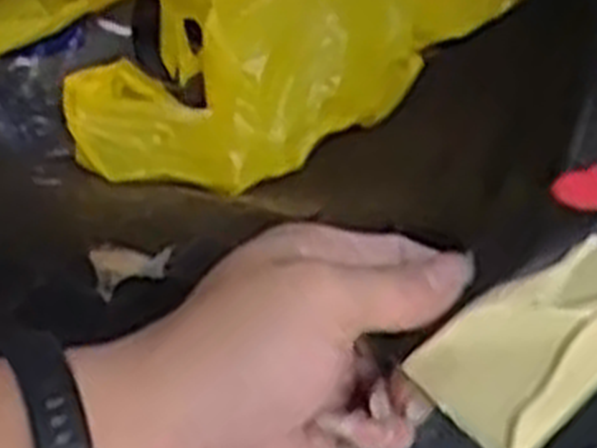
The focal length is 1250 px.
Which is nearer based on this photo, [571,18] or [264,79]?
[264,79]

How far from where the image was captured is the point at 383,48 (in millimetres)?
702

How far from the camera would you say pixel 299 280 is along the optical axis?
1.200 ft

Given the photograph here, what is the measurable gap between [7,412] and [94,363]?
0.100 feet

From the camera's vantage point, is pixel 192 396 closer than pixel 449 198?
Yes

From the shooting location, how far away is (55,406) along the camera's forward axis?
0.34m

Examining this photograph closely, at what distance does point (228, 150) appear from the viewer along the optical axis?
0.63 m

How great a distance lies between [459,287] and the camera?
0.41 metres

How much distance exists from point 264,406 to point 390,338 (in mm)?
51

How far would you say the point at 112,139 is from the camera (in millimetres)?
611

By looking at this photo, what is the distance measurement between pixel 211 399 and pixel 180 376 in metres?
0.01

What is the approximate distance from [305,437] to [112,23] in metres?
0.37

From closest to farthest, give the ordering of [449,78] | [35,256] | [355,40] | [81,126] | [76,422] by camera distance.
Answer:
1. [76,422]
2. [35,256]
3. [81,126]
4. [355,40]
5. [449,78]

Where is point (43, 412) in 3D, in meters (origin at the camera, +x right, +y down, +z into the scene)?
(-0.070, 0.052, 0.342)

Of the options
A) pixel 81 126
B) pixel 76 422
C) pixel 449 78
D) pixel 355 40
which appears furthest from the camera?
pixel 449 78

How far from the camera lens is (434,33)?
73.9 cm

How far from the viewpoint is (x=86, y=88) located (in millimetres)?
611

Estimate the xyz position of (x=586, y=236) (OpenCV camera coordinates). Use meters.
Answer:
(0.098, 0.004, 0.433)

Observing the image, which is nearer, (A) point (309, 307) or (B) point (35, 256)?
(A) point (309, 307)

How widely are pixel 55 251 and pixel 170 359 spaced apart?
17.7 centimetres

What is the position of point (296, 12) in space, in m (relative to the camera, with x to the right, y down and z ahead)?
(-0.001, -0.114, 0.670)

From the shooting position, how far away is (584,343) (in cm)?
37.7

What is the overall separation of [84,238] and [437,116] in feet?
0.91
